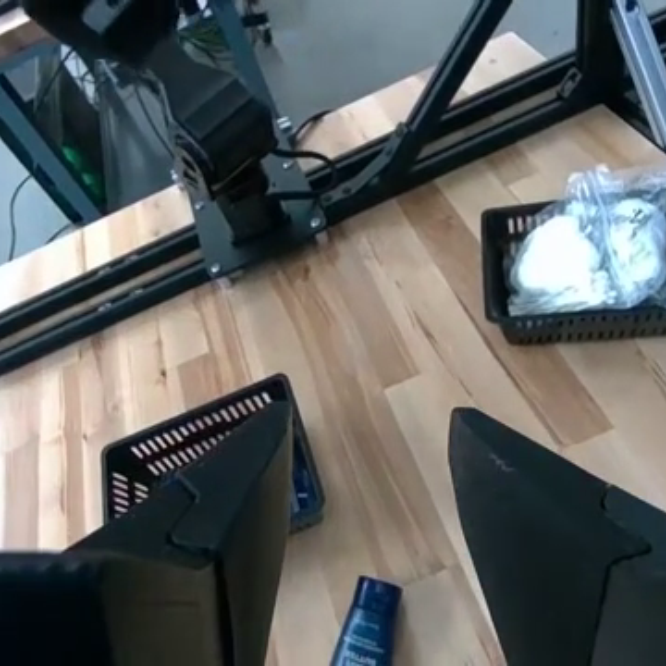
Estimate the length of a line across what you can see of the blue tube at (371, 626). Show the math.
True size: about 3.0 cm
Endpoints: (346, 619), (394, 633)
Size in pixels = sqrt((394 - 346)^2 + (633 - 619)^2) = 50 px
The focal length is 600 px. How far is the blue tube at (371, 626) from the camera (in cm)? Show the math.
Depth = focal length * true size / size in pixels = 600 * 3.0 / 50 = 36.0 cm
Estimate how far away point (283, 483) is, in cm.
9.3
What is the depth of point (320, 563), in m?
0.41
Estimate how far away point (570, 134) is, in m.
0.58
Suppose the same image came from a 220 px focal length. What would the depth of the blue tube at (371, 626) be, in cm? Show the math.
Depth = focal length * true size / size in pixels = 220 * 3.0 / 50 = 13.2 cm
